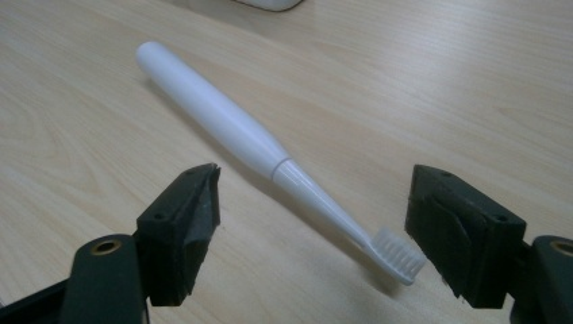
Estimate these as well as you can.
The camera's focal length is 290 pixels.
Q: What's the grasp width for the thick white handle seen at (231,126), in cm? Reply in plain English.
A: The thick white handle seen at (231,126) measures 2.2 cm across.
